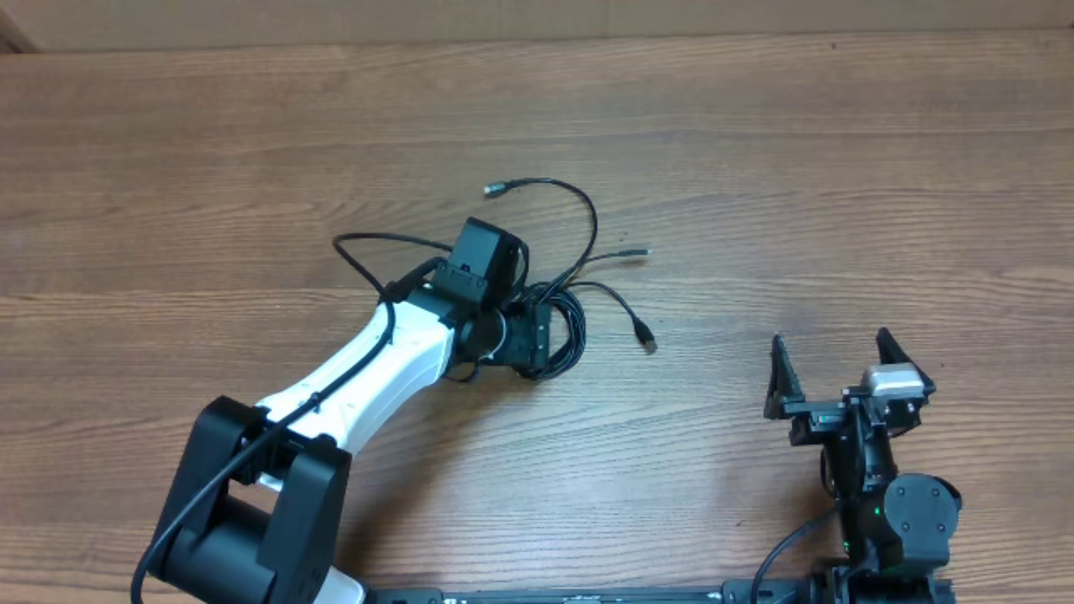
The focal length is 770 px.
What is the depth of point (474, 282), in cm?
68.6
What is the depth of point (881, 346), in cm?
74.3
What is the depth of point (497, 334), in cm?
75.9
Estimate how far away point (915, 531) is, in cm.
58.0
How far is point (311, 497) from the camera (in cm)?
43.3
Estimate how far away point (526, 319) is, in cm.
79.4
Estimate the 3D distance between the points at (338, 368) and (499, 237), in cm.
22.1
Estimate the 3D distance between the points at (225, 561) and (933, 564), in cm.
49.8
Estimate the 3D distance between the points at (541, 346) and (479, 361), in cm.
6.7
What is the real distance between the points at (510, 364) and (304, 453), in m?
0.368
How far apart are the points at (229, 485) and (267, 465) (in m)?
0.039
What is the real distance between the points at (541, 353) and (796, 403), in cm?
25.9
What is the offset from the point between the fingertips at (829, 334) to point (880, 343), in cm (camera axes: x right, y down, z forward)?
4.8, 0.8, -0.3
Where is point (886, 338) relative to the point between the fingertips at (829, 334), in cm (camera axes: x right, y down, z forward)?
4.7, 0.2, -1.9
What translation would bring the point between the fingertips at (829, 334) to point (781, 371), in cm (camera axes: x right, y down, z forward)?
-5.8, 3.3, -3.3
